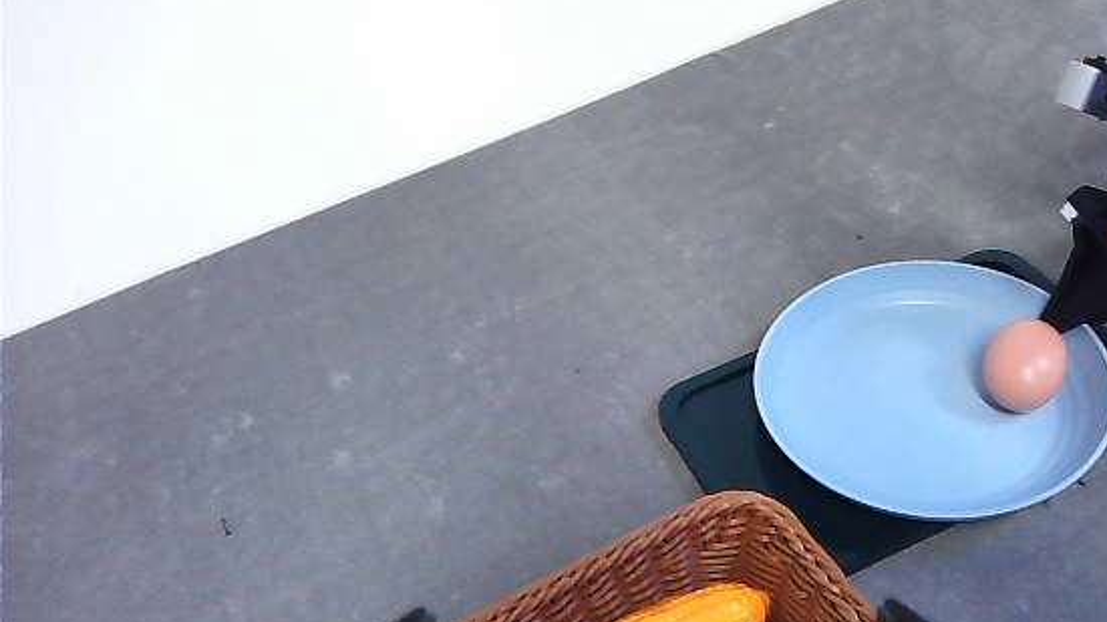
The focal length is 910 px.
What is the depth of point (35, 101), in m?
0.623
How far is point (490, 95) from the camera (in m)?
0.791
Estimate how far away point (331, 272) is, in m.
0.728
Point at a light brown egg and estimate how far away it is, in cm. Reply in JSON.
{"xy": [1027, 357], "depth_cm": 54.3}
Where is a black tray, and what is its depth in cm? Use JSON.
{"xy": [709, 413], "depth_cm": 58.1}
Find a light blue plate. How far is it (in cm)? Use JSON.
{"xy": [870, 399], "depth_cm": 57.3}
